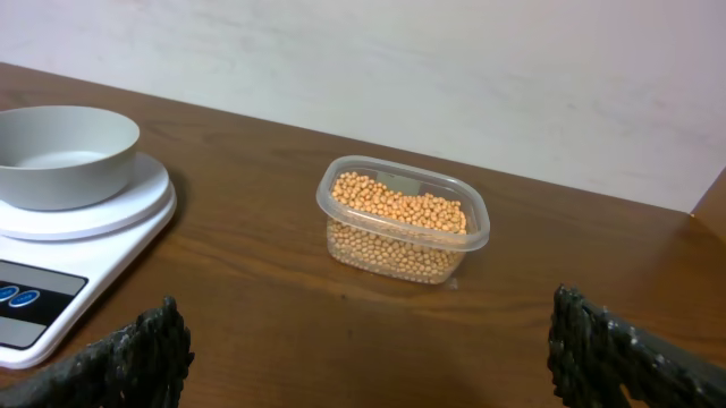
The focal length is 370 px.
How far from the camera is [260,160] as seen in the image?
504mm

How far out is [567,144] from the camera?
607 millimetres

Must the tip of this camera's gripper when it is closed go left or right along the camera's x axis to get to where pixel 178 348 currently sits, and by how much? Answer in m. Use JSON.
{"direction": "left", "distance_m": 0.046}

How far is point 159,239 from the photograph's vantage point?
344 mm

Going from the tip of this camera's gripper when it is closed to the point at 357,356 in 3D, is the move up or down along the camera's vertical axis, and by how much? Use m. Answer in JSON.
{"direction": "down", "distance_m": 0.083}

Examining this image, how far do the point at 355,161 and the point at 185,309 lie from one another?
0.697ft

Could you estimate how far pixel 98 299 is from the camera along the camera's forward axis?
279 millimetres

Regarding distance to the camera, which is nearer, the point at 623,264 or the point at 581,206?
the point at 623,264

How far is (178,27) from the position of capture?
55.5 centimetres

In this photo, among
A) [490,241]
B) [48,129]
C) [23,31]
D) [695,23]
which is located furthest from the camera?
[23,31]

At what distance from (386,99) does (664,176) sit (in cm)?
49.4

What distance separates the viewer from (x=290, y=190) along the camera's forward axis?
0.46 meters

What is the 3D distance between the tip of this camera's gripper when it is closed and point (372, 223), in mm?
216

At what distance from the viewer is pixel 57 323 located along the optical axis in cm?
23.8

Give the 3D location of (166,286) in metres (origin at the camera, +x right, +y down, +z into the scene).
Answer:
(-0.159, 0.069, 0.302)

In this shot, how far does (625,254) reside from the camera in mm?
484

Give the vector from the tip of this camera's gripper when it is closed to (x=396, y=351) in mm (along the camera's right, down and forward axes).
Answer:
(30, 84, 196)

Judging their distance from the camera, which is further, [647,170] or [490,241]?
[647,170]

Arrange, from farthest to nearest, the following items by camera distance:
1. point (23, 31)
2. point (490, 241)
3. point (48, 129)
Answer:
point (23, 31) → point (490, 241) → point (48, 129)

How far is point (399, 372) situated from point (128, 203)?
268 millimetres

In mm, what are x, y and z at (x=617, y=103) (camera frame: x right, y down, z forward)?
(402, -154, 567)

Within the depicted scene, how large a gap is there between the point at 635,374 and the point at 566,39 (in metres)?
0.59

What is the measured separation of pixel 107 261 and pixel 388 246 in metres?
0.23

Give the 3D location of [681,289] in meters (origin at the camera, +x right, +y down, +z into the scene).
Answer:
(0.385, 0.105, 0.436)

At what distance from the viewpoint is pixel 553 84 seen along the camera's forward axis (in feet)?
1.83

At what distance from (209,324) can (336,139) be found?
1.282ft

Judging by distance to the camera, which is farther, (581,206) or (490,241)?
(581,206)
